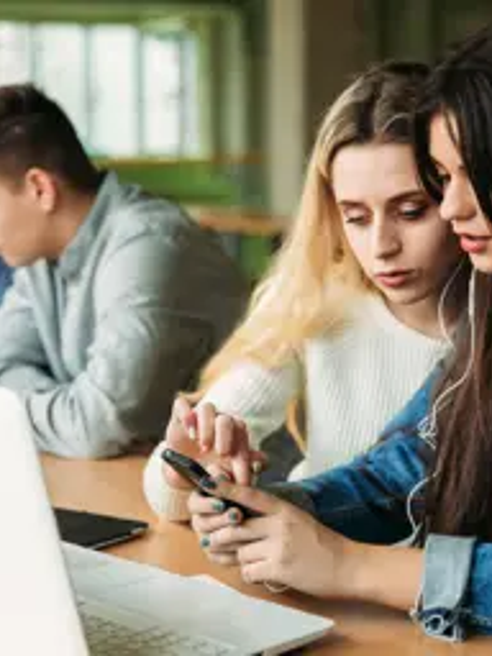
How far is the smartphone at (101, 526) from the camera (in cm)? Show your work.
Edge pixels: (53, 511), (148, 527)
Actual size across the view ≈ 11.4 cm
Apparent size = √((148 - 53)² + (527 - 511)²) = 96 px
Focal length ≈ 1500 px
Distance from the camera = focal length · actual size / apparent size = 1500 · 11.4 / 96 = 178.1 cm
